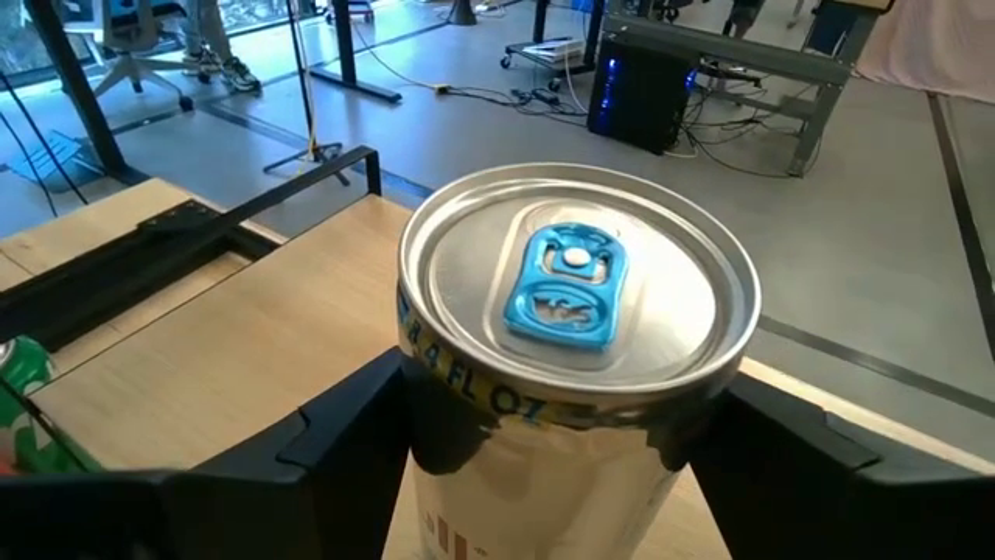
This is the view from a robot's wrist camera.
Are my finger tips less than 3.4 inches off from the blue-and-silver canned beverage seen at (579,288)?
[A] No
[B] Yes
B
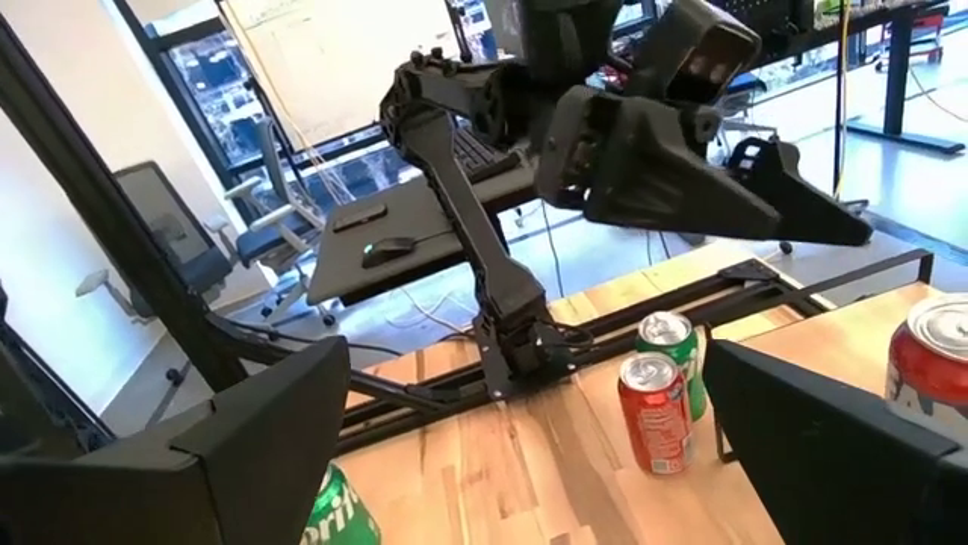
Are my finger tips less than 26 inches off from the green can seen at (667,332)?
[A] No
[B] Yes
B
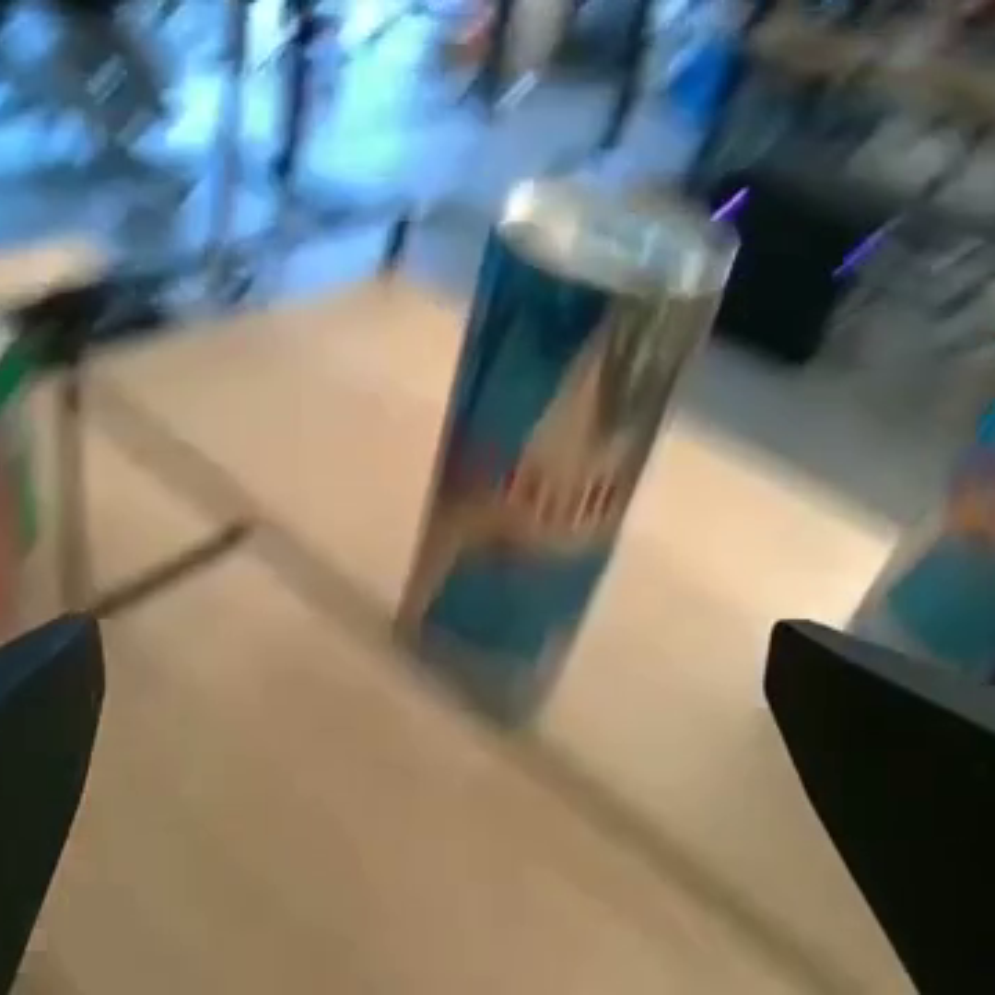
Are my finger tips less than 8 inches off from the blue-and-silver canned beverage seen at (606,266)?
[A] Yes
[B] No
A
